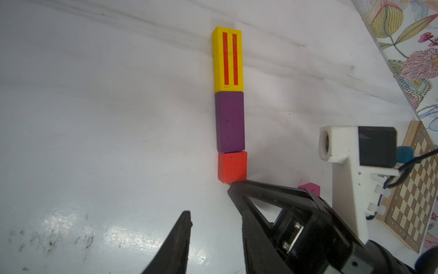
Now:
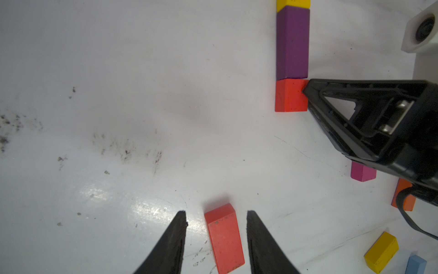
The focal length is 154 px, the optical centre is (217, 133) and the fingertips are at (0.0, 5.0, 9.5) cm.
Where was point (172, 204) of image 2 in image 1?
out of view
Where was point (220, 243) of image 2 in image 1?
out of view
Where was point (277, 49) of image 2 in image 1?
[217, 124]
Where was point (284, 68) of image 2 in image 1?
[221, 144]
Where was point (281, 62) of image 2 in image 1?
[220, 138]
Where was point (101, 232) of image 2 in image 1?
out of view
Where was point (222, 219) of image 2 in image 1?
out of view
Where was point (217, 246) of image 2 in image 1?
out of view
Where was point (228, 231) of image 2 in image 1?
out of view
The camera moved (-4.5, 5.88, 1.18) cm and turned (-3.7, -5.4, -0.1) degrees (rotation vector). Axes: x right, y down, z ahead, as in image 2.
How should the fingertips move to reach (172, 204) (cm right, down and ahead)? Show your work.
In image 1: out of view, so can't triangulate
Estimated depth ≈ 14.3 cm
Right of the camera ≈ -4.2 cm
Down from the camera ≈ 6.1 cm
From the fingertips = (right, down, depth) − fingertips = (-4.2, 6.1, 14.3) − (0.0, 5.0, 9.5) = (-4.2, 1.1, 4.8) cm
Between the fingers? no
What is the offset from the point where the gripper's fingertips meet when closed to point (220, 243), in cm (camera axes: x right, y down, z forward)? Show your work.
In image 1: out of view, so can't triangulate
Estimated depth ≈ 14.7 cm
Right of the camera ≈ 0.3 cm
Down from the camera ≈ 9.9 cm
From the fingertips = (right, down, depth) − fingertips = (0.3, 9.9, 14.7) − (0.0, 5.0, 9.5) = (0.3, 4.9, 5.2) cm
Between the fingers? no
